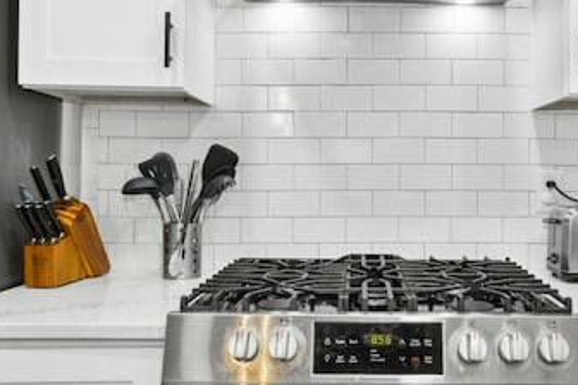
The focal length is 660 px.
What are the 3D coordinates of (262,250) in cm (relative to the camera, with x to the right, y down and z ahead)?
(-8, 19, 220)

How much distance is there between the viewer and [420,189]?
7.10ft

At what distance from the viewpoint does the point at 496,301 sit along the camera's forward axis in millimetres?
1475

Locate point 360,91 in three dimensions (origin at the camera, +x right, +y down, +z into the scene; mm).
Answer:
(239, -335, 2169)

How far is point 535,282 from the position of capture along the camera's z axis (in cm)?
164

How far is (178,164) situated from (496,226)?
1.07 m

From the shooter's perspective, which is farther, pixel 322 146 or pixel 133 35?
pixel 322 146

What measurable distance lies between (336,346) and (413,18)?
1.22 metres

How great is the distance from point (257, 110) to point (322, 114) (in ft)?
0.71

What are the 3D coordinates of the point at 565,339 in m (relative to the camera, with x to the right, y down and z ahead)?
(0.58, 0.31, 1.34)

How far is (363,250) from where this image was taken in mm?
2186

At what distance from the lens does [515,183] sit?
2126 mm

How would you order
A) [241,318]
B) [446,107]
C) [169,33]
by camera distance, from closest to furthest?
[241,318] → [169,33] → [446,107]

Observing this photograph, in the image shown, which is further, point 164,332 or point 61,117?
point 61,117

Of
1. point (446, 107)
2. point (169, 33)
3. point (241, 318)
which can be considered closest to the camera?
point (241, 318)

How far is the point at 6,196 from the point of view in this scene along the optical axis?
1.93 m

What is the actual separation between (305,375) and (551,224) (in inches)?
39.9

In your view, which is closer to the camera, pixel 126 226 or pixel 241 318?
pixel 241 318

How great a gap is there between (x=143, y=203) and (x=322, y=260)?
63 cm

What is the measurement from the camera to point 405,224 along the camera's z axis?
2.17 meters

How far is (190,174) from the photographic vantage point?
214 centimetres

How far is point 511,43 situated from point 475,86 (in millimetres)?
187

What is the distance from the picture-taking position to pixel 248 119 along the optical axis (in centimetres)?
221
